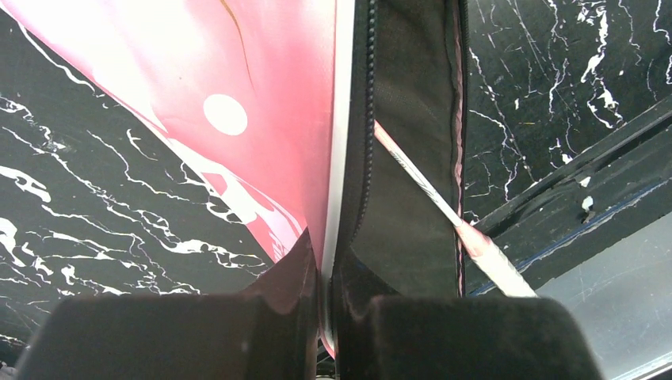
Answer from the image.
[request] Is the spot at <454, 291> nearer the camera than the spot at <227, 253>, or is it the reverse?
[reply] spot at <227, 253>
[request] So how far away from us is the spot at <542, 134> in this picture? Measure in centimeters. Digits only.
[reply] 29.0
[request] Does the spot at <105, 223> fall at a range of less than 60 centimeters from the camera? Reply YES or NO.
[reply] YES
[request] Of the spot at <451, 242> and the spot at <32, 61>, which one is farther from the camera?
[reply] spot at <451, 242>
[request] Guess how far the spot at <134, 107> is from the lens. Measure in centimeters. Digits only.
[reply] 22.2
[request] If you measured straight from the spot at <542, 134> to the spot at <134, 107> with a ruler, what would you get? Measure in centimeters. Digits only.
[reply] 31.5
